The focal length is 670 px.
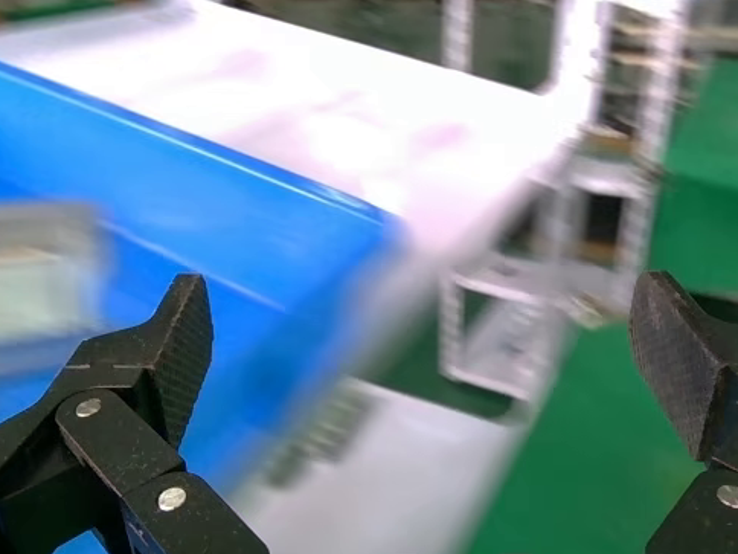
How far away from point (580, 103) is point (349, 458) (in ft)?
1.542

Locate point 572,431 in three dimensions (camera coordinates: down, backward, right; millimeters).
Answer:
(150, -654, 199)

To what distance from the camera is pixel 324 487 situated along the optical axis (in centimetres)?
74.8

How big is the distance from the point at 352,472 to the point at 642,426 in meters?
0.319

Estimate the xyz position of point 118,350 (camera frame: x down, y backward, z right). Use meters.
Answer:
(0.014, -0.126, -0.047)

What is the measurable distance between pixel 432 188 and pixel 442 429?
1.453 ft

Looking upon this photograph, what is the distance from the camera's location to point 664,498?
22.93 inches

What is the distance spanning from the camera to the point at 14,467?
0.100 metres

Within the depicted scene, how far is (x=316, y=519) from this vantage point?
0.711m

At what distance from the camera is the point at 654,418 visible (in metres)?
0.666

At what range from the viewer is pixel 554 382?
2.350 feet

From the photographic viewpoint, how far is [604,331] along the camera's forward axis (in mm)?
797

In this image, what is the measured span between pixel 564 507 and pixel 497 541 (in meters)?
0.071

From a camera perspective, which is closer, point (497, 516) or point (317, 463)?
point (497, 516)

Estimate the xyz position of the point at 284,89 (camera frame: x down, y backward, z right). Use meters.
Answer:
(-0.178, -0.622, -0.080)

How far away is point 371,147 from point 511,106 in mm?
157

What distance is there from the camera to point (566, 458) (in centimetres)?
62.3

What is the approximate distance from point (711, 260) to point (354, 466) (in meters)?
0.991

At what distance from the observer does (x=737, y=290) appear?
1393mm
